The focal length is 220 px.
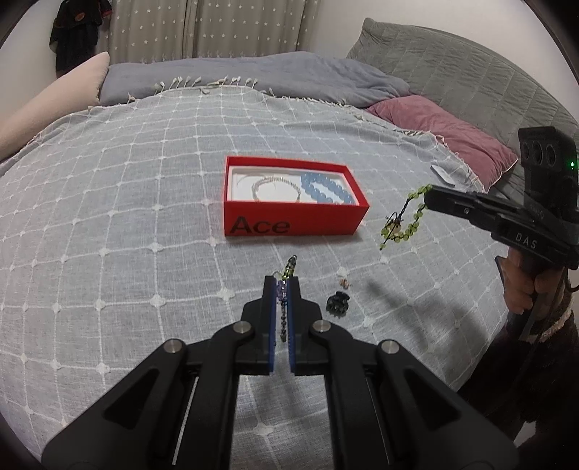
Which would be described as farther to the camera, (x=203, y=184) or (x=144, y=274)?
(x=203, y=184)

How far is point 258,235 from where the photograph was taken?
0.275 metres

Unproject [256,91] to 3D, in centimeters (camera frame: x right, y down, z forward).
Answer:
(-7.9, -46.4, 65.3)

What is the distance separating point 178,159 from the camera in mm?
358

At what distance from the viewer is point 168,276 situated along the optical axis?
21.5cm

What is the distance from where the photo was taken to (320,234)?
293 mm

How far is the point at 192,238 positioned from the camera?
25.3 cm

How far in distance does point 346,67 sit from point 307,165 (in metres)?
1.190

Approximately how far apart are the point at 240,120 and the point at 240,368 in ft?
1.845

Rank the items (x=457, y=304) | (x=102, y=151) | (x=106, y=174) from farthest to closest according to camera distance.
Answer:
1. (x=102, y=151)
2. (x=106, y=174)
3. (x=457, y=304)

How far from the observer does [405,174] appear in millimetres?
482

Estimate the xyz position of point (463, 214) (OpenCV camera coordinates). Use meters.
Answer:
(0.149, -0.011, 0.135)

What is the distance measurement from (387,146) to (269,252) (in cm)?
53.4

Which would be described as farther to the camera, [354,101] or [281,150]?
[354,101]

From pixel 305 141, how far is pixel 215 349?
487 millimetres

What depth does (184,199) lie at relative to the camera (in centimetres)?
29.4

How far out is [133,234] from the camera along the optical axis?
239 millimetres

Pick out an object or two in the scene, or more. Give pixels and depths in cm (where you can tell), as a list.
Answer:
- black hair clip (337, 303): 21.7 cm
- green bead bracelet (405, 220)
- small charm (345, 283): 24.7 cm
- grey checked bedspread (127, 224): 24.6 cm
- red open box (295, 220): 26.6 cm
